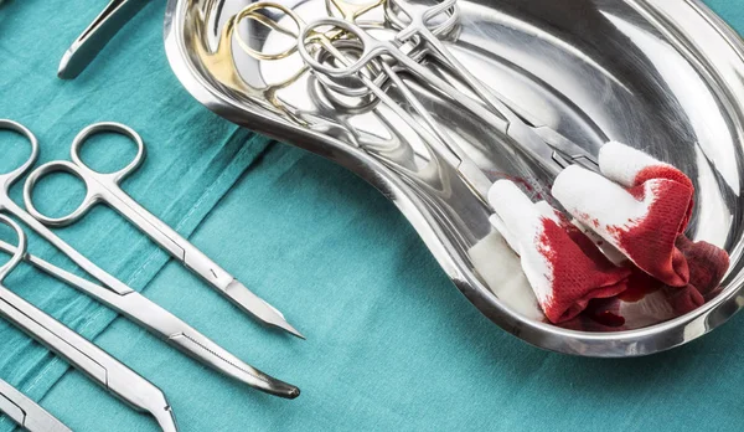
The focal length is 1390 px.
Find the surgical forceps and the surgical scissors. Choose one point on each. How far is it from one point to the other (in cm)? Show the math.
Surgical forceps: at (407, 63), depth: about 67.0 cm
Surgical scissors: at (145, 220), depth: about 67.3 cm
Difference in the image plane: about 14.8 cm
Depth difference = 67.3 - 67.0 = 0.3 cm
Straight-line distance = sqrt(difference in the image plane^2 + depth difference^2) = sqrt(14.8^2 + 0.3^2) = 14.8 cm
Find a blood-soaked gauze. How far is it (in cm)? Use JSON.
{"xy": [633, 207], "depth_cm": 58.8}
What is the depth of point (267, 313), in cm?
63.6
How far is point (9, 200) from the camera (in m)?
0.679
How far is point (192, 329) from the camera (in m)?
0.634
